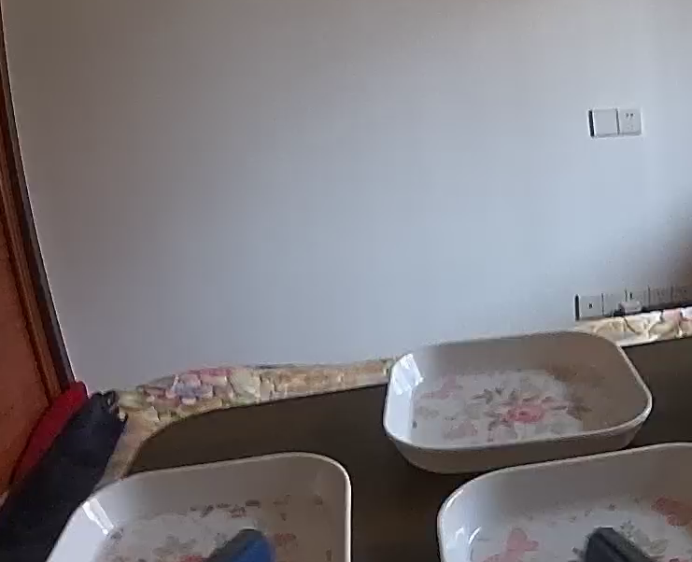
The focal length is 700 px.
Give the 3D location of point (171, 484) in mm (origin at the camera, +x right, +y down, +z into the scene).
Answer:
(-95, 106, 355)

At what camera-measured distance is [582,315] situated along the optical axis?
6.826ft

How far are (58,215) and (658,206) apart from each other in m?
1.84

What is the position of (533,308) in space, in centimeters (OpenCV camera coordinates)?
(56.9, 7.9, 208.2)

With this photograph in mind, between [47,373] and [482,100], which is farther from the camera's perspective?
[482,100]

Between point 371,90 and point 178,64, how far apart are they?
22.10 inches

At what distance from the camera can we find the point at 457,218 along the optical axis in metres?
2.03

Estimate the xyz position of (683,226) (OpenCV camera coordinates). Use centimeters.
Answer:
(103.9, -19.6, 200.7)

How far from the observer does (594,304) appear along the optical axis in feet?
6.79

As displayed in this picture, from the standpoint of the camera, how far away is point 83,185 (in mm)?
2015

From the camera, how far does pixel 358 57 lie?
6.332 feet

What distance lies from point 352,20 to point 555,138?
0.68 meters

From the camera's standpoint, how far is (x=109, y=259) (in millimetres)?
2068

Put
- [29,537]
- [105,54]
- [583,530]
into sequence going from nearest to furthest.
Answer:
1. [583,530]
2. [29,537]
3. [105,54]

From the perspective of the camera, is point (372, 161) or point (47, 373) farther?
point (372, 161)

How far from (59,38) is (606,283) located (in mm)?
1837

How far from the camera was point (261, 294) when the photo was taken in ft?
6.85

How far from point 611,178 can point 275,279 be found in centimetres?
104.4

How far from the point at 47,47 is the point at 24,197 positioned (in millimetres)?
1036

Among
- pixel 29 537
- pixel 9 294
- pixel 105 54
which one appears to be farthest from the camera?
pixel 105 54

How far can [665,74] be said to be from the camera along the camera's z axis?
6.252 ft

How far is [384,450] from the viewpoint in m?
0.38
